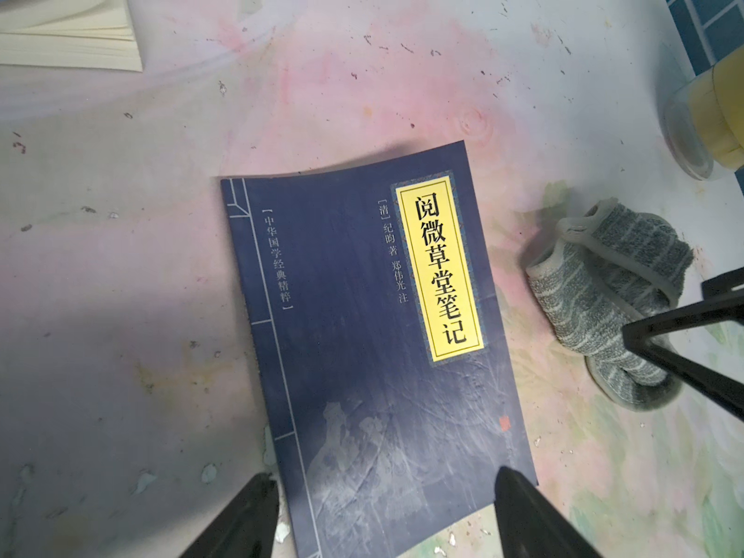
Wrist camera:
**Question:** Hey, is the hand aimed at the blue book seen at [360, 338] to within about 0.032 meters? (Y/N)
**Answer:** Y

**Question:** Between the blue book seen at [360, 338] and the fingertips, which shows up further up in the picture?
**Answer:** the blue book seen at [360, 338]

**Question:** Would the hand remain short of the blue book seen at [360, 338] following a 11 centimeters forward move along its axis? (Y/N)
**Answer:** N

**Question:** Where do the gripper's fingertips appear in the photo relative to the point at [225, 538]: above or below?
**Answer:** above

